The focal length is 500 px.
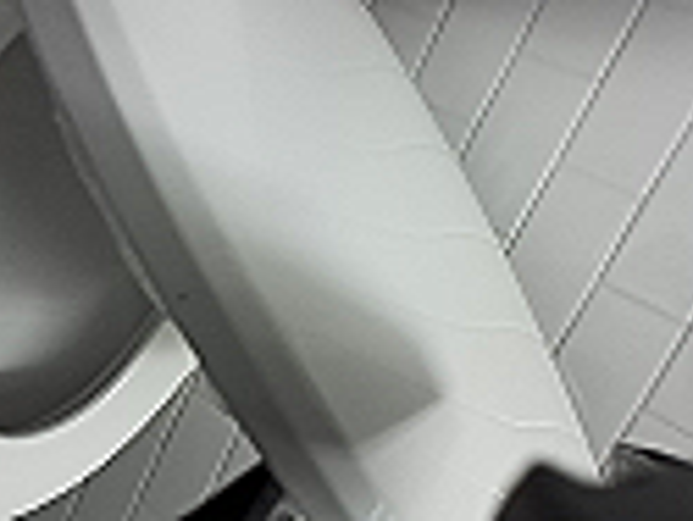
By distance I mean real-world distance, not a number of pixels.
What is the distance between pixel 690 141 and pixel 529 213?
0.424 ft

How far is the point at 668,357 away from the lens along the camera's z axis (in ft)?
1.218

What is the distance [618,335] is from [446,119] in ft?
0.769

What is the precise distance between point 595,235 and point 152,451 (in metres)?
0.509

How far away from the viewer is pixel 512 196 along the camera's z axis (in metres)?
0.421

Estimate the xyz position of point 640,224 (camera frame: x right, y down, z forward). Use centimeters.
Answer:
(23.2, -2.9, 38.1)

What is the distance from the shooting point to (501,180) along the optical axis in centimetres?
42.5

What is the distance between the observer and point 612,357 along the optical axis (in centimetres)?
38.4

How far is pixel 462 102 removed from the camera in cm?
44.2

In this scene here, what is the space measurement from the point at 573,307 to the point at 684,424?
4.61 inches

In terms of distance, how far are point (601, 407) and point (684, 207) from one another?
169mm

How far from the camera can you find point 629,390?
0.378m

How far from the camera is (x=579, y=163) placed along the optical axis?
40.1cm

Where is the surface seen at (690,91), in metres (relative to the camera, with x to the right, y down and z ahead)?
(0.265, -0.131, 0.373)

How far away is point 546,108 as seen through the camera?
1.354ft

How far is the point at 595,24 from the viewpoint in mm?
400

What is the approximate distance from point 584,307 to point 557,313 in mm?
22

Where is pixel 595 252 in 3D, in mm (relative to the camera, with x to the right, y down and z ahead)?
(203, -7, 394)

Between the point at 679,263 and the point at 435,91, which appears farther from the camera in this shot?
the point at 435,91
